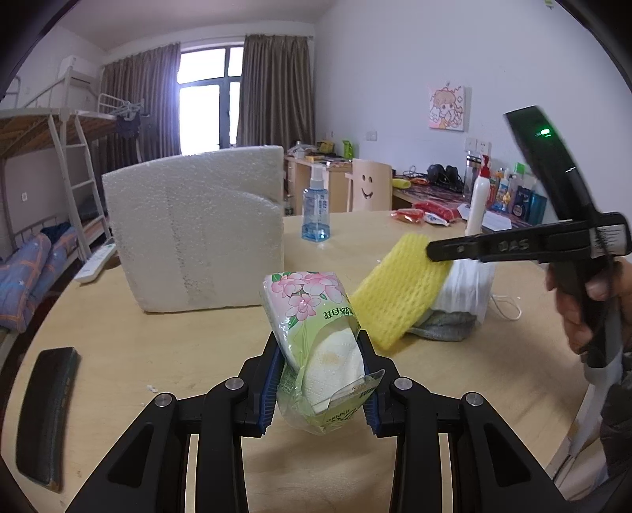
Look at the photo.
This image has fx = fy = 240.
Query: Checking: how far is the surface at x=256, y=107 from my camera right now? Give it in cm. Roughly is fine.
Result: 275 cm.
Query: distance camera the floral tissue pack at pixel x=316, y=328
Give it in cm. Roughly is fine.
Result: 10 cm.
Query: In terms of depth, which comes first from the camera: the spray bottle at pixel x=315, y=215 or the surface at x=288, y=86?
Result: The spray bottle at pixel x=315, y=215.
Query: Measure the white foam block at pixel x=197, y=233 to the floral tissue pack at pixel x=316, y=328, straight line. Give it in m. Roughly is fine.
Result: 0.16 m.
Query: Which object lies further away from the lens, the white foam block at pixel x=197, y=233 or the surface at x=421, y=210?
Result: The surface at x=421, y=210.
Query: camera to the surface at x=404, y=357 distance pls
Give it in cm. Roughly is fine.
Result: 20 cm.
